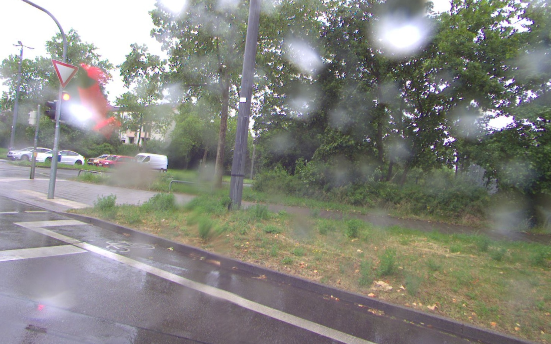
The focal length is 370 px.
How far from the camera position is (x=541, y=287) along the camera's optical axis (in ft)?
19.0

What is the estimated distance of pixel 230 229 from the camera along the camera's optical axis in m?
7.77

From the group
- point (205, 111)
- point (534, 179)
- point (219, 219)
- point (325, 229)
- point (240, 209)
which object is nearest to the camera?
point (325, 229)

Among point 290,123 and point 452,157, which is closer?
point 452,157

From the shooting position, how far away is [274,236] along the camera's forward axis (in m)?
7.58

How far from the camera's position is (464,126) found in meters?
18.7

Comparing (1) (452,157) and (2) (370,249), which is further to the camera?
(1) (452,157)

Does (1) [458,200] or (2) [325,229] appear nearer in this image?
(2) [325,229]

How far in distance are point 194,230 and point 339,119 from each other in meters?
14.3

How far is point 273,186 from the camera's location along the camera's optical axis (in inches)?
839

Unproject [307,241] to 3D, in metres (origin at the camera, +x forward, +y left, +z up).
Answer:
(7.41, -0.64, -1.36)

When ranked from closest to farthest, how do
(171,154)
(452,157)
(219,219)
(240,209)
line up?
(219,219) < (240,209) < (452,157) < (171,154)

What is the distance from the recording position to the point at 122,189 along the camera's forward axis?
1558 centimetres

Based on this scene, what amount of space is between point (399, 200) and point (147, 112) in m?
40.4

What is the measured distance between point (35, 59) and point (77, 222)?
141 feet

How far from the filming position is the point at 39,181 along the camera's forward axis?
15601 mm

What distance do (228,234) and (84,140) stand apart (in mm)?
58450

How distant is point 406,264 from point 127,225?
573cm

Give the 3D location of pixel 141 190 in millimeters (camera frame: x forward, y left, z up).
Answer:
(15526, 5822, -795)

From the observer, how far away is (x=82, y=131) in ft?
189

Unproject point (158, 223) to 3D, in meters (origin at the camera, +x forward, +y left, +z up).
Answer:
(7.92, 2.59, -1.09)

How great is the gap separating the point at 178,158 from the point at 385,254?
236 ft

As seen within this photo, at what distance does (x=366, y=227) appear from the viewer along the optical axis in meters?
9.11
